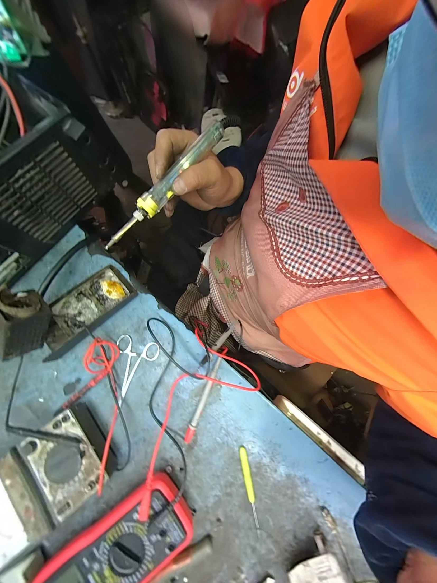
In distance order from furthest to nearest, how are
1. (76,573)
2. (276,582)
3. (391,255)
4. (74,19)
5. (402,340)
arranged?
(74,19)
(276,582)
(76,573)
(402,340)
(391,255)

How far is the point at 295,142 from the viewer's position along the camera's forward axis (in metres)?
0.20

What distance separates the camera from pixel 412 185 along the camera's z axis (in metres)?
0.06

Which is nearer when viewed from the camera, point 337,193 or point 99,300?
point 337,193

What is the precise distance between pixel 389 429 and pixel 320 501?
0.15 meters

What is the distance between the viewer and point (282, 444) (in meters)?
0.30

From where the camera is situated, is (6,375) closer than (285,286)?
No

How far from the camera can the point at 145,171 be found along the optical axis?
1.23 metres

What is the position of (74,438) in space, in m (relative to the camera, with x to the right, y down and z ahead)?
(-0.190, 0.193, 0.252)

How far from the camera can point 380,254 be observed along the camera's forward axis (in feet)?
0.47

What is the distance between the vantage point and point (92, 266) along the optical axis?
0.34 m

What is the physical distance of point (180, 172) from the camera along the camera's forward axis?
0.25 meters

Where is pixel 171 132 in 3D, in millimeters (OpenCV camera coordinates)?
(-57, -194, 235)

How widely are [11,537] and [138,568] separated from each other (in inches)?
6.19

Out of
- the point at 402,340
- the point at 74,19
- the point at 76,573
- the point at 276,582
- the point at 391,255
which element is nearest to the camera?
the point at 391,255

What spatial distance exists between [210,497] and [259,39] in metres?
1.93

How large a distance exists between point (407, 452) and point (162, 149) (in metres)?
0.47

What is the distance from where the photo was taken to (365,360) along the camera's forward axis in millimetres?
206

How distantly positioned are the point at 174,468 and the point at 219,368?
0.16m

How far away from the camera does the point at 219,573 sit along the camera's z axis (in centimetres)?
26.5

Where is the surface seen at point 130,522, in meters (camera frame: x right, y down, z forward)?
(-0.110, 0.289, 0.240)

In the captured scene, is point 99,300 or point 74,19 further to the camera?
point 74,19

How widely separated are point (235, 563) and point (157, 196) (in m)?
0.51
